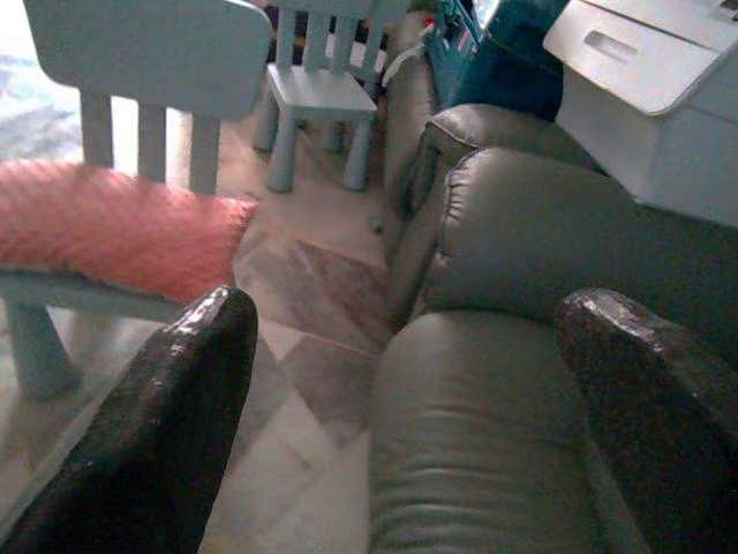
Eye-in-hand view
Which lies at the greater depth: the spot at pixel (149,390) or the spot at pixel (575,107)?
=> The spot at pixel (575,107).
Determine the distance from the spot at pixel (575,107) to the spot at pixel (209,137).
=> 66.1 centimeters.
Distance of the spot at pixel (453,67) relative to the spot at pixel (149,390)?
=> 108.5 centimeters.
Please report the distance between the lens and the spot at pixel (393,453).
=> 52.5 centimeters.
